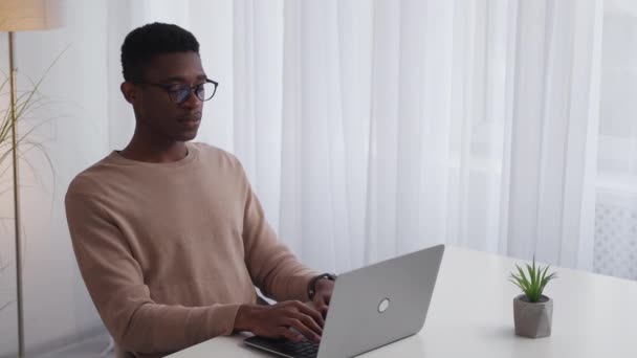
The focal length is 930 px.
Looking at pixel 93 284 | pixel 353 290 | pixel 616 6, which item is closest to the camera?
pixel 353 290

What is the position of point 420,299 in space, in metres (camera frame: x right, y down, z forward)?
(0.19, 0.23, 1.73)

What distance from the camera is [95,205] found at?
6.31 feet

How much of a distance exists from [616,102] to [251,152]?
1506 mm

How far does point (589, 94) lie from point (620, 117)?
0.12 m

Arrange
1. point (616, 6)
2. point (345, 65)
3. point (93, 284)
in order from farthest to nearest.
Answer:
point (345, 65)
point (616, 6)
point (93, 284)

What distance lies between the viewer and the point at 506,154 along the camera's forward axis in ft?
9.84

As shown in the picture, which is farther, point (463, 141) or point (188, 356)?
point (463, 141)

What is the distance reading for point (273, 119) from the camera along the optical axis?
3.69 metres

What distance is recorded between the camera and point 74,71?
3529 mm

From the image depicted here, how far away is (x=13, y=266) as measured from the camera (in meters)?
3.40

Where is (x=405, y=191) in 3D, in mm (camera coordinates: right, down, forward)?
(308, 42, 3258)

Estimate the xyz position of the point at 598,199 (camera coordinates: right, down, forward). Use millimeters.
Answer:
(870, 63, 2877)

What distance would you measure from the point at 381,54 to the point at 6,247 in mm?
1530

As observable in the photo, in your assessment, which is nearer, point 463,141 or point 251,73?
point 463,141

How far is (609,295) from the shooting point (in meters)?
1.99

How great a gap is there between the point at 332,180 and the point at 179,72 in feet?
4.93

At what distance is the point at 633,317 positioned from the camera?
6.06ft

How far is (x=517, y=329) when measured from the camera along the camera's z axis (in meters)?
1.74

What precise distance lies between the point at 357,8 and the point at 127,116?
41.0 inches

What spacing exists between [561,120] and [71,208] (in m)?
1.59

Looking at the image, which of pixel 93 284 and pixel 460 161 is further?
pixel 460 161

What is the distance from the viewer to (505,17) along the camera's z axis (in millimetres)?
2965
